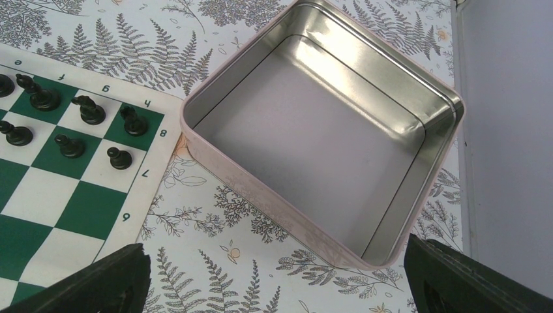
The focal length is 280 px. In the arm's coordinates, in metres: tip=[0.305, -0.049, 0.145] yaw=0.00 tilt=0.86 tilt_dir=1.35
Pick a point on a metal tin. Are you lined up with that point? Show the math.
Metal tin: pixel (319, 120)
Spot straight below the gripper: (244, 267)
Gap right in the picture ≈ 0.068 m
Gap up in the picture ≈ 0.137 m
Picture right, in the arm's axes = (cos(yaw), sin(yaw)) = (cos(0.00), sin(0.00)) = (1.000, 0.000)
Picture up, in the arm's axes = (-sin(yaw), cos(yaw)) = (0.000, 1.000)
Move = gap right × picture right + gap up × picture up = 0.068 × (1.000, 0.000) + 0.137 × (0.000, 1.000) = (0.068, 0.137) m
Target = tip + move = (0.305, -0.049) + (0.068, 0.137) = (0.373, 0.088) m
Distance to move = √(0.068² + 0.137²) = 0.153 m
Lined up (within 0.02 m)? 0.153 ≥ 0.02, so no
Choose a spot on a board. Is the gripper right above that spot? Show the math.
Board: pixel (75, 202)
Spot straight below the gripper: (244, 267)
Gap right in the picture ≈ -0.129 m
Gap up in the picture ≈ 0.045 m
Picture right, in the arm's axes = (cos(yaw), sin(yaw)) = (cos(0.00), sin(0.00)) = (1.000, 0.000)
Picture up, in the arm's axes = (-sin(yaw), cos(yaw)) = (0.000, 1.000)
Move = gap right × picture right + gap up × picture up = -0.129 × (1.000, 0.000) + 0.045 × (0.000, 1.000) = (-0.129, 0.045) m
Target = tip + move = (0.305, -0.049) + (-0.129, 0.045) = (0.176, -0.004) m
Distance to move = √((-0.129)² + 0.045²) = 0.137 m
Lined up (within 0.02 m)? 0.137 ≥ 0.02, so no
